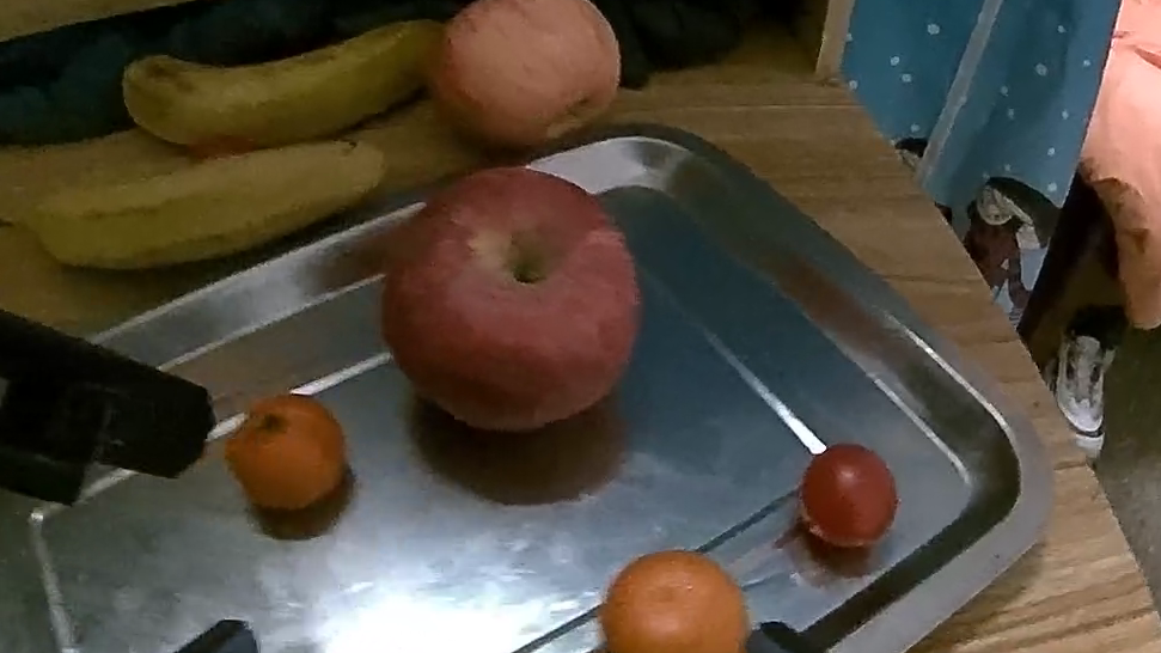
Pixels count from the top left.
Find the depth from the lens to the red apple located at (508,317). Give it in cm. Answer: 20.5 cm
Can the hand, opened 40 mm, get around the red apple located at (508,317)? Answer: nope
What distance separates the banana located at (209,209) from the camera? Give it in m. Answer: 0.254 m
